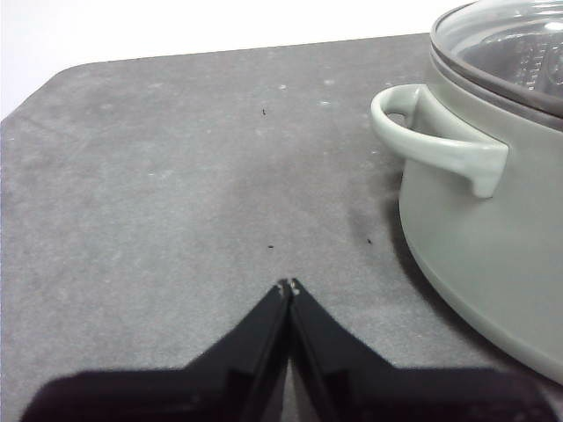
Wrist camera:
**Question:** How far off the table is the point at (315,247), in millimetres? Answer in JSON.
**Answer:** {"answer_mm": 0}

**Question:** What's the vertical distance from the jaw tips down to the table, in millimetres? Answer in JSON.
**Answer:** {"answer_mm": 100}

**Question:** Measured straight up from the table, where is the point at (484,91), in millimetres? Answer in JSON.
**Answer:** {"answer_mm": 135}

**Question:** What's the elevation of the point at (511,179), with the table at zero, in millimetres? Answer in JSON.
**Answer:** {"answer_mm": 107}

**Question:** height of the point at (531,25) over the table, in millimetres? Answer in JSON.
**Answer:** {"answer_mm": 126}

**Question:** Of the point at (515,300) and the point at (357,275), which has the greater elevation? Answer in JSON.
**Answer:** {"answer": "point at (515,300)"}

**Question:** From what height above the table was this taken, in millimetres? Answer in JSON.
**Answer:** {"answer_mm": 203}

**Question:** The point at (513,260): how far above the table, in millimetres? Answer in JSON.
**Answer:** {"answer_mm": 72}

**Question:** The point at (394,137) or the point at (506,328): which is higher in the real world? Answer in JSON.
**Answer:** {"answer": "point at (394,137)"}

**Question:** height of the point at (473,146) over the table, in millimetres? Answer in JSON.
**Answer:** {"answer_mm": 120}

